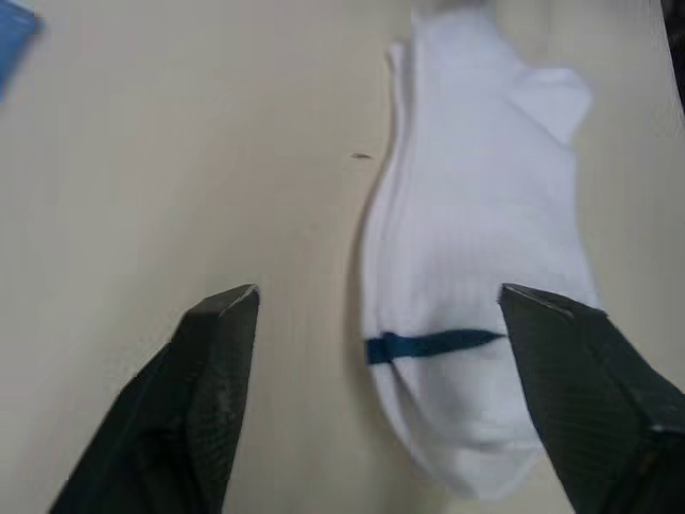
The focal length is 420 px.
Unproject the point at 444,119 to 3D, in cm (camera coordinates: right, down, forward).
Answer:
(4.6, -6.1, 19.0)

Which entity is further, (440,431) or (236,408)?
(440,431)

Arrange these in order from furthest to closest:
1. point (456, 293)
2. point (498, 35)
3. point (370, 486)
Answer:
point (498, 35) → point (456, 293) → point (370, 486)

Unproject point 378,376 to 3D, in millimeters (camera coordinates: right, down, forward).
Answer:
(10, 36, 125)

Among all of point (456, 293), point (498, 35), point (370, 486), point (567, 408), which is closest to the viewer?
point (567, 408)

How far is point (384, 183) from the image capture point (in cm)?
16.5

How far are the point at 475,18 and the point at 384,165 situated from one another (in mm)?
140

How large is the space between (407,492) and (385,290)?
5.8 centimetres

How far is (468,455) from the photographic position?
117mm

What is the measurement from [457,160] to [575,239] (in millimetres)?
57

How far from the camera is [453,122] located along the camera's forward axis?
0.190m

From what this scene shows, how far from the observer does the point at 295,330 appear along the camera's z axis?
13.0 centimetres

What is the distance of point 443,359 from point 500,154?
10.1cm

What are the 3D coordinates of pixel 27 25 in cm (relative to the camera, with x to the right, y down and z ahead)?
(-13.6, -9.9, 18.0)

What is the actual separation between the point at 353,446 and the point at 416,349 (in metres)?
0.034

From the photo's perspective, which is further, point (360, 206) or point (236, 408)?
point (360, 206)

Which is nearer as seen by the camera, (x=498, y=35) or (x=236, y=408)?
(x=236, y=408)

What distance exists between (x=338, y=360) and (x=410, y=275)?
0.038 metres

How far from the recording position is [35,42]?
0.177 meters

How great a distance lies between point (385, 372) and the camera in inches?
4.93

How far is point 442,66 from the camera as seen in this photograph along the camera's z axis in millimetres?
212

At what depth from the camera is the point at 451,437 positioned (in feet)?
0.388

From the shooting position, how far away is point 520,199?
0.566 ft
